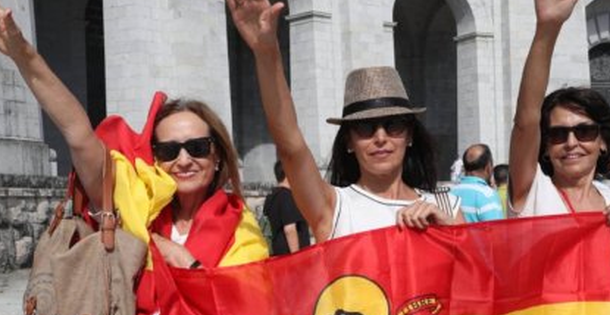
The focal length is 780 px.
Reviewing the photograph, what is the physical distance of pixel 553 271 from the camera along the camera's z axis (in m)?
2.88

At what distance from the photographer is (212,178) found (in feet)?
9.64

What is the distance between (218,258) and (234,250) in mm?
69

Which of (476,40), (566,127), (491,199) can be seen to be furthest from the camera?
(476,40)

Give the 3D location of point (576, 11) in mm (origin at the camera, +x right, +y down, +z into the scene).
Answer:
(8730, -4689, 25107)

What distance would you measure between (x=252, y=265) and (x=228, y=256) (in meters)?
0.11

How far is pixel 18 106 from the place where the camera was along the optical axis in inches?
522

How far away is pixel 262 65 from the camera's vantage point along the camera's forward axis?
8.60 ft

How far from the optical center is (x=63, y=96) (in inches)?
102

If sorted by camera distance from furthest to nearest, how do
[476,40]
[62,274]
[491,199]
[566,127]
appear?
[476,40], [491,199], [566,127], [62,274]

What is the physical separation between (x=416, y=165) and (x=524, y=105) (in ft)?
1.63

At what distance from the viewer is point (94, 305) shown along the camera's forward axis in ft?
7.82

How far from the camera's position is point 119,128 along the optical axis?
112 inches

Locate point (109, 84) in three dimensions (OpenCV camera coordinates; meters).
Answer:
(-4.03, -1.50, 16.17)

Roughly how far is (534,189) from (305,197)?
2.94 feet

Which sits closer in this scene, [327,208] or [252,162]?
[327,208]

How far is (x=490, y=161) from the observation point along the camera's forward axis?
674cm

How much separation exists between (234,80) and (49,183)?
1335 cm

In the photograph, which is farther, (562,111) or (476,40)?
(476,40)

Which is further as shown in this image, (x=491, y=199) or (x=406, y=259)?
(x=491, y=199)

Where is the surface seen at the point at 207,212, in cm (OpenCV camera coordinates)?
(-35, 20, 283)

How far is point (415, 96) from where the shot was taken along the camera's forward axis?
3059cm

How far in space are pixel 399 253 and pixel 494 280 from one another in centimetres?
40
